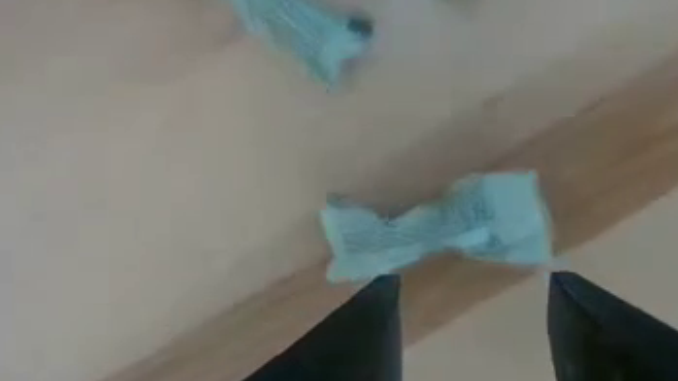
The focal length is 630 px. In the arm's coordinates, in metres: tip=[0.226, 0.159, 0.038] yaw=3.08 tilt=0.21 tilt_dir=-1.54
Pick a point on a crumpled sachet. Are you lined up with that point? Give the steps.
Crumpled sachet: pixel (440, 226)
Spot straight below the gripper: (470, 251)
Gap right in the picture ~ -0.007 m
Gap up in the picture ~ 0.007 m
Picture right, in the arm's axes = (cos(yaw), sin(yaw)) = (cos(3.08), sin(3.08)) = (-0.998, 0.062)
Picture up, in the arm's axes = (-sin(yaw), cos(yaw)) = (-0.062, -0.998)
Move = gap right * picture right + gap up * picture up = -0.007 * (-0.998, 0.062) + 0.007 * (-0.062, -0.998) = (0.007, -0.007) m
Target = tip + move = (0.226, 0.159) + (0.007, -0.007) = (0.233, 0.152) m
Length of the move = sqrt(0.007**2 + (-0.007)**2) = 0.010 m
Lined up (within 0.02 m)? 0.010 < 0.02, so yes
